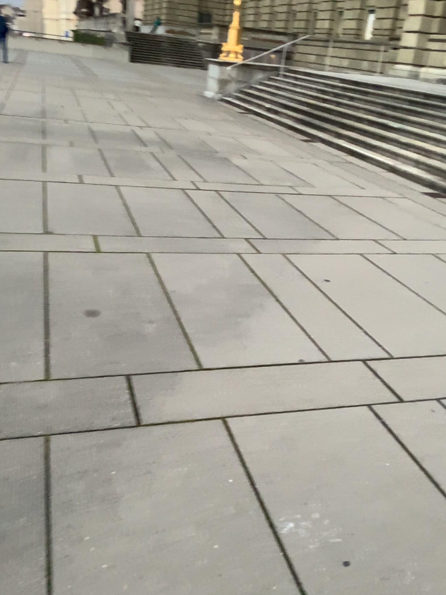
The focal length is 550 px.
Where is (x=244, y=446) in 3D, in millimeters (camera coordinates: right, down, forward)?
(88, 618, 2298)

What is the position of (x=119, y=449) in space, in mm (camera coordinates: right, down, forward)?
(-410, 598, 2191)

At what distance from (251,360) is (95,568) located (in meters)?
1.45

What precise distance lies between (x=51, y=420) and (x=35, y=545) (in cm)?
64

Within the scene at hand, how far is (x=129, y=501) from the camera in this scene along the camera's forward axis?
195 cm

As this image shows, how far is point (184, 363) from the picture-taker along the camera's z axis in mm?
2845

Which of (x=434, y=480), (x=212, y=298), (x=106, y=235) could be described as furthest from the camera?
(x=106, y=235)

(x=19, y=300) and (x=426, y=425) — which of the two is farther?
(x=19, y=300)

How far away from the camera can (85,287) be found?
354 centimetres

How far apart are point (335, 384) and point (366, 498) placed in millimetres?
804

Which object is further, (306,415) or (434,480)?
(306,415)

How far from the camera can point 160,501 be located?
196cm

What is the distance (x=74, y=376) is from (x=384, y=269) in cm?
282

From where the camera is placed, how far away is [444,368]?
122 inches

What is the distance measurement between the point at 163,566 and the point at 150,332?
1.53m

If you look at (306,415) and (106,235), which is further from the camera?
(106,235)

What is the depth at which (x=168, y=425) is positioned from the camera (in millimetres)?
2365

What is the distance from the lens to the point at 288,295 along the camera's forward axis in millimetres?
3802

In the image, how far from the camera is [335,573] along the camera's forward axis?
5.82ft

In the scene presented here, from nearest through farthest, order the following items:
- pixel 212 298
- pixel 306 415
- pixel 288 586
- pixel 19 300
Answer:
pixel 288 586, pixel 306 415, pixel 19 300, pixel 212 298

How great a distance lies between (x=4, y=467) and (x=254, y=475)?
0.93 meters

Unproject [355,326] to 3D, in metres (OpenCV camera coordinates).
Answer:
(0.84, 0.18, 3.48)

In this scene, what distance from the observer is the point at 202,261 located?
4187mm
